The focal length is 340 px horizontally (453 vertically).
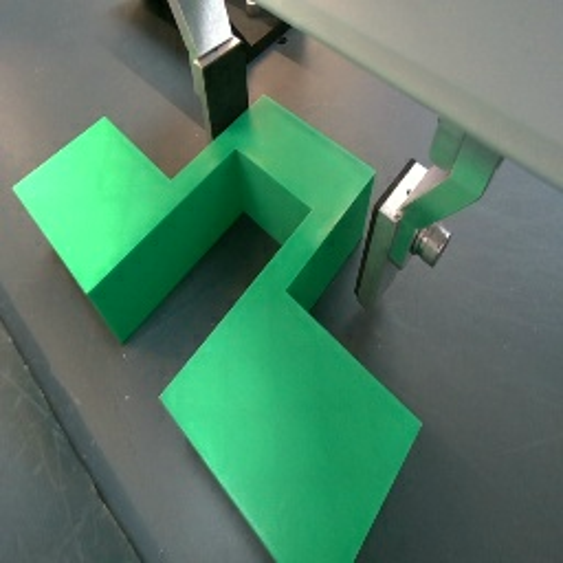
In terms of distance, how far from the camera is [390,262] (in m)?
0.131

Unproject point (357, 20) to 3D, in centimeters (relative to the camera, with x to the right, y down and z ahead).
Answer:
(1.7, -3.9, 6.9)

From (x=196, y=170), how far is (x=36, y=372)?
90 millimetres

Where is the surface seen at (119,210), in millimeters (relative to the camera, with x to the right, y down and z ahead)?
(-60, -21, 133)

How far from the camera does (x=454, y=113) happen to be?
6.3 centimetres

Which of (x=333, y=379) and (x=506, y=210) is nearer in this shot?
(x=333, y=379)

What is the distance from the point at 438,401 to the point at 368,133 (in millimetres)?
115

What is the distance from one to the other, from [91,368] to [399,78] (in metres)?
0.135

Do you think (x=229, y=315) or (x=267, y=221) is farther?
(x=267, y=221)

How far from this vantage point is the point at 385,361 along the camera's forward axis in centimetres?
13.3

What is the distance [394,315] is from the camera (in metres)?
0.142

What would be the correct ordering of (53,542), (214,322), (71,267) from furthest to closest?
(214,322)
(71,267)
(53,542)

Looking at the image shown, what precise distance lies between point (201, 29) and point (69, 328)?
11.2cm

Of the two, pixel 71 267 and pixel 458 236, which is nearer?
pixel 71 267

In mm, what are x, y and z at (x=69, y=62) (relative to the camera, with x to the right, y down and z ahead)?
(-142, -113, 235)

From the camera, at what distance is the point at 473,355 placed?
0.133 meters

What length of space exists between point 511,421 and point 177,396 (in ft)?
0.383

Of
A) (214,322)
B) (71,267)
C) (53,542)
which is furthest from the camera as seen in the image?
(214,322)

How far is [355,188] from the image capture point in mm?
131

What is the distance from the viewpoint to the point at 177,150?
7.52 inches

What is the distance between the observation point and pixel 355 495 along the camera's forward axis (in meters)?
0.087

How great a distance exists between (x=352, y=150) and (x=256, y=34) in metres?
0.098

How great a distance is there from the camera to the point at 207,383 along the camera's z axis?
0.113 metres
